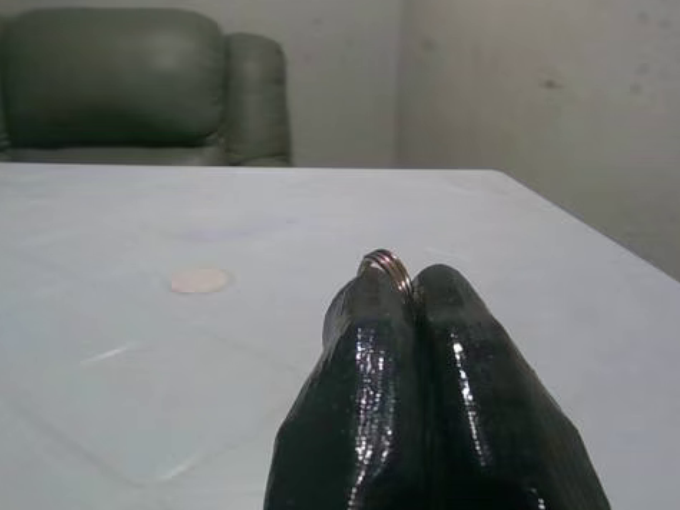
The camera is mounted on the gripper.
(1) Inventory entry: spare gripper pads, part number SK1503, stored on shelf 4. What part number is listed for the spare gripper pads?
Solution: The part number listed is SK1503.
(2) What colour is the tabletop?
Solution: White
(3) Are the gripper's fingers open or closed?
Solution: Closed or nearly closed
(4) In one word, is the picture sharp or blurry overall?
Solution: Blurry
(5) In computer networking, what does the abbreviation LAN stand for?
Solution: Local area network
(6) Say which is more distant from the camera: pixel x=556, y=148 or pixel x=594, y=314. Reply in plain English.
Solution: That's pixel x=556, y=148.
(7) The spot at x=384, y=265 — depth? Reply in plain English.
Solution: I'd say 10.0 centimeters.
